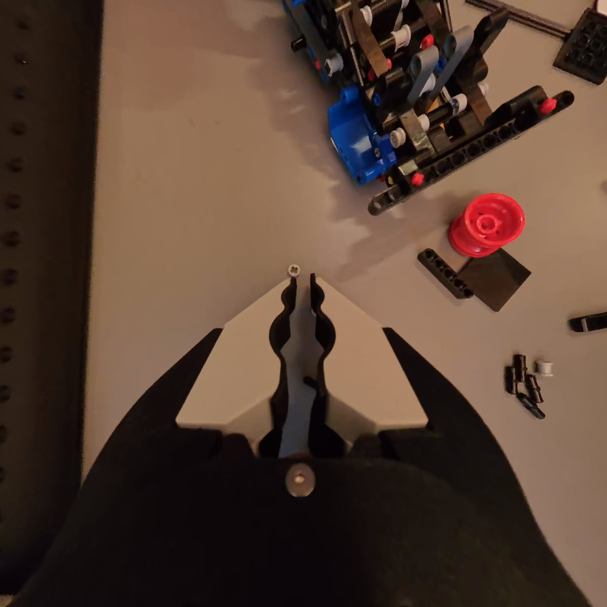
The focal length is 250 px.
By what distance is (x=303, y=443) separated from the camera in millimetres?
157

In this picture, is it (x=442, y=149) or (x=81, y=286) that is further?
(x=81, y=286)

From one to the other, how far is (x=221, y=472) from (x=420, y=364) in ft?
0.204

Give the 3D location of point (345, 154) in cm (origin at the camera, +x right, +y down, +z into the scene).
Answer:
(2.5, -9.0, 15.4)

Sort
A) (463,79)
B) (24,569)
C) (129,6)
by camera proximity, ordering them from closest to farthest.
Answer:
(463,79)
(24,569)
(129,6)

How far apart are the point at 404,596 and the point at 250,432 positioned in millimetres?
43

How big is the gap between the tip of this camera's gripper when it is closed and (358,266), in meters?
0.037

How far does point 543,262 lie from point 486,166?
71 millimetres

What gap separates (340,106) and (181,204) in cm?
11.3

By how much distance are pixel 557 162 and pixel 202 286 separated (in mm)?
240

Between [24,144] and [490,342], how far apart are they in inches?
11.96

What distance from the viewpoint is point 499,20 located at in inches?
4.03

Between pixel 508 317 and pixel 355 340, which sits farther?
pixel 508 317

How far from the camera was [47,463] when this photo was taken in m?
0.144

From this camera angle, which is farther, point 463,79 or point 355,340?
point 463,79

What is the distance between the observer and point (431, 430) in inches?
2.46

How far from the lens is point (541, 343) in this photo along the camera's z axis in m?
0.156

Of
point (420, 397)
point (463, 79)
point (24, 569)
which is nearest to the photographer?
point (420, 397)

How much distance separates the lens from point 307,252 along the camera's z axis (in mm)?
164

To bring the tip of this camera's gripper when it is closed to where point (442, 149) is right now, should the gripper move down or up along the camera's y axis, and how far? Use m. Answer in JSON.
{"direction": "up", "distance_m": 0.056}

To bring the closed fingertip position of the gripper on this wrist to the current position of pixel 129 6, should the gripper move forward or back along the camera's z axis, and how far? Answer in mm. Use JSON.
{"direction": "forward", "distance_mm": 23}

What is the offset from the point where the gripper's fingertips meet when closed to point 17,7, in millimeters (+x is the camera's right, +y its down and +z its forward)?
(-173, -164, 1)

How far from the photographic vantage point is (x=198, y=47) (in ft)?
0.567

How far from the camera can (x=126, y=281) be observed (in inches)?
6.52

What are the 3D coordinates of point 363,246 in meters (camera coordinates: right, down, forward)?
(0.039, -0.037, 0.163)

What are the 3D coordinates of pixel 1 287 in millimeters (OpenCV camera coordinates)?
(-172, -9, 145)

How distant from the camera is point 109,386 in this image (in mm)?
162
